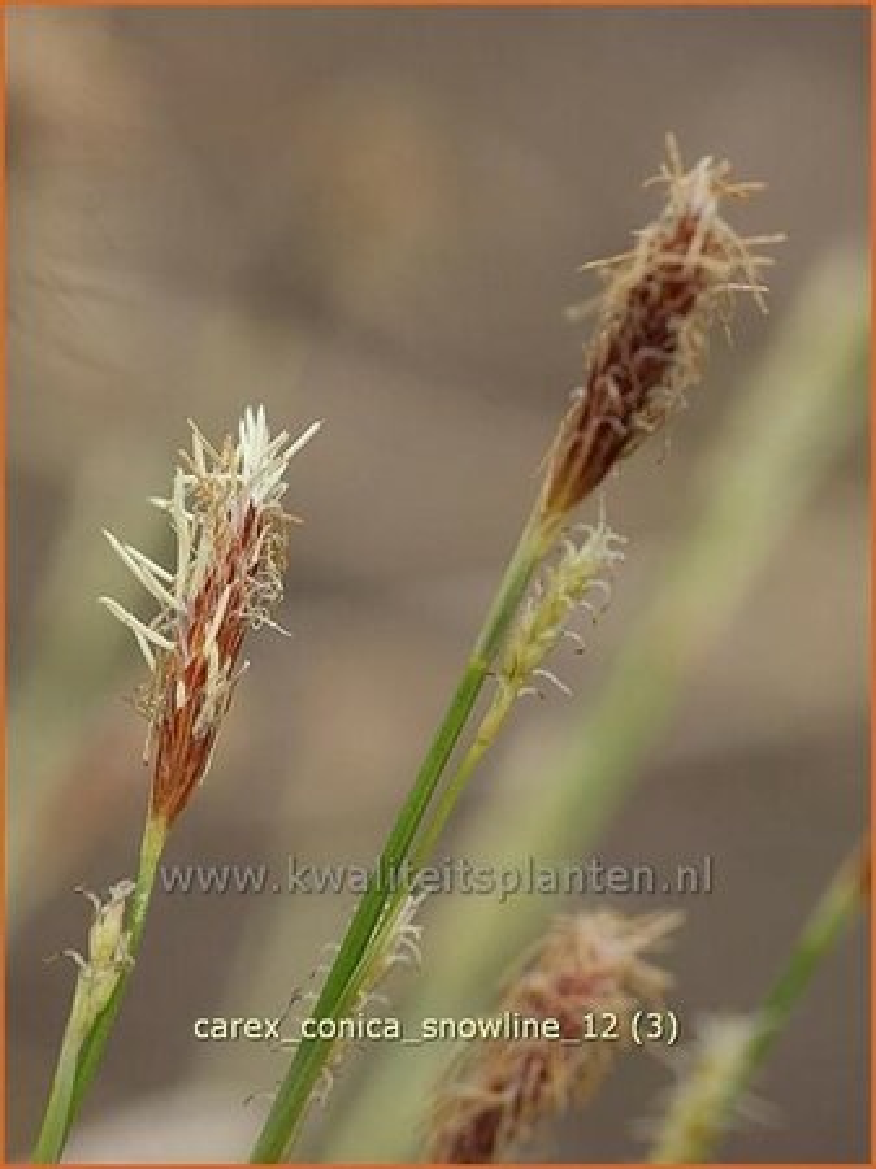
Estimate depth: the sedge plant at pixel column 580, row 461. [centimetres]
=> About 16.6 cm.
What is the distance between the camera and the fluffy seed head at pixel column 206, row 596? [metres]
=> About 0.165 m.
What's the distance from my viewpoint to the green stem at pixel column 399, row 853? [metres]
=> About 0.162 m.
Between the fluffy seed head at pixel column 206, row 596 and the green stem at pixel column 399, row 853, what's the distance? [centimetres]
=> About 1.6 cm.
